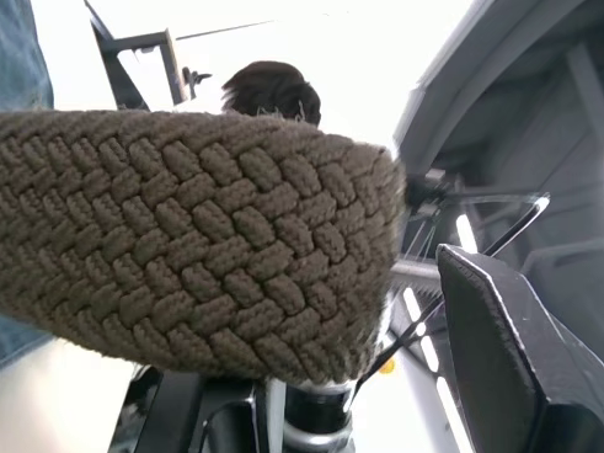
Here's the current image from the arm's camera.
Estimate the distance between the camera and the spot at pixel (222,293). Use mm. No need to be exact. Say it as you would aloud. -> Sixty-six millimetres
Estimate the distance between the camera and the spot at pixel (474,412). Use mm. No need to be exact. Say it as you would aloud. -> Seventy-four millimetres
Estimate the distance between the camera and the spot at pixel (68,330). Use mm. No need to be exact. Say it as you would aloud. -> Eighty millimetres
Estimate the distance between the camera and the spot at pixel (293,152). Use mm. No need to be exact. Say it as you would aloud. -> Sixty-six millimetres
Estimate the distance between the camera and the spot at pixel (186,120). Use mm. No need to be exact. Say it as you would aloud. -> Seventy-two millimetres
Estimate the distance between the camera and the spot at pixel (245,200). Use mm. No need to be exact. Say it as you would aloud. -> Sixty-five millimetres
